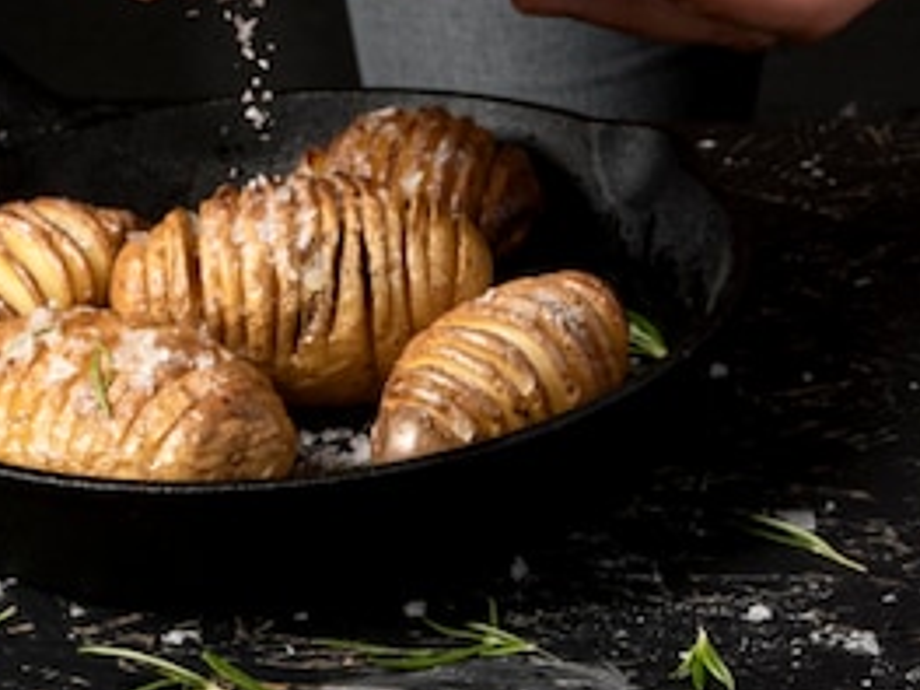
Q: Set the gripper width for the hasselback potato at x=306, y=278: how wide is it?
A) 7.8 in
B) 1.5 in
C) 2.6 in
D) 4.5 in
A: C
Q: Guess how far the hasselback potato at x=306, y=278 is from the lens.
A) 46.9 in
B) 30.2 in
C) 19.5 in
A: A
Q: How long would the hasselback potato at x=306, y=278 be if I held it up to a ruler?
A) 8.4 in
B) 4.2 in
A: B
